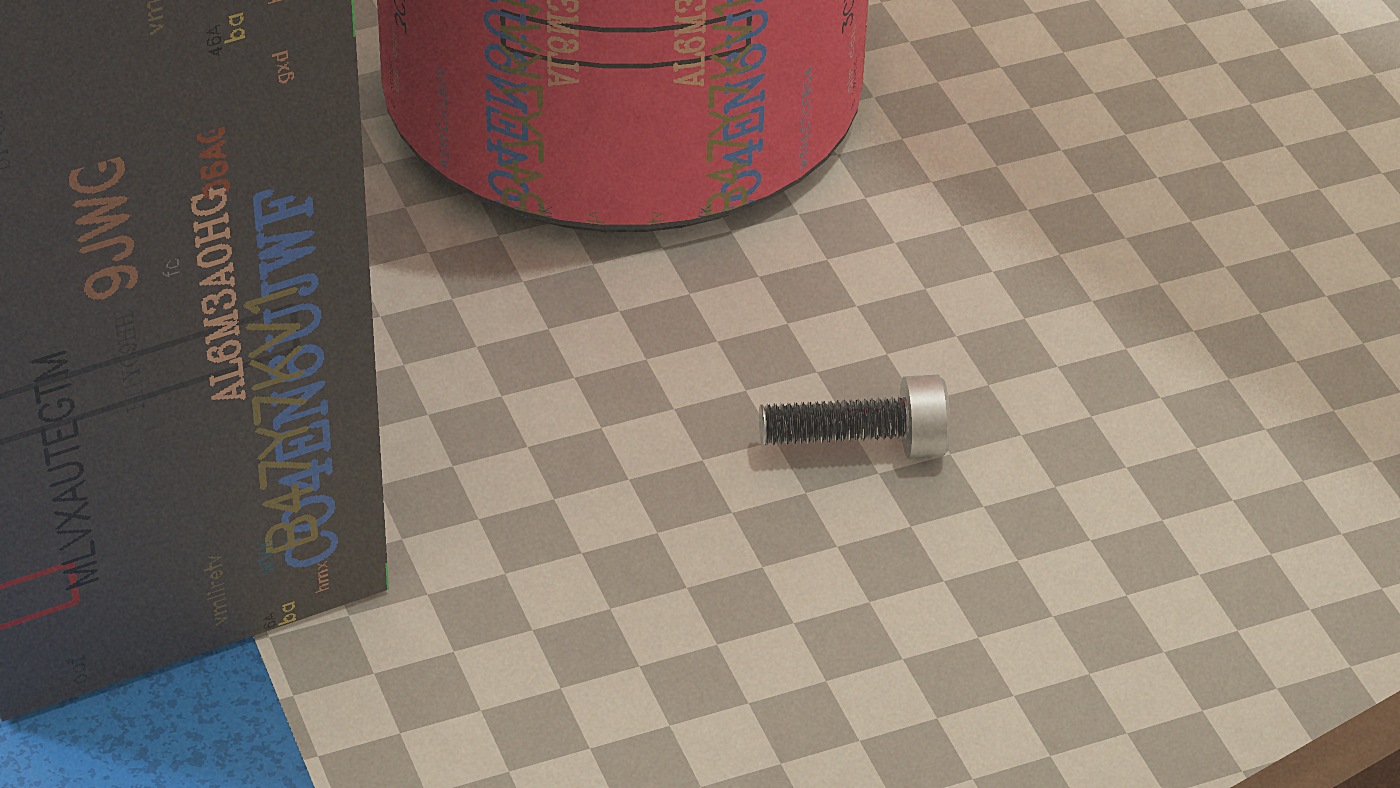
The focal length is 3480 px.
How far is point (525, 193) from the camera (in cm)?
50.8
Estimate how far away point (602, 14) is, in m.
0.482
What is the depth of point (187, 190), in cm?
40.0
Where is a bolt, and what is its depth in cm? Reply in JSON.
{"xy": [869, 419], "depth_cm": 47.7}
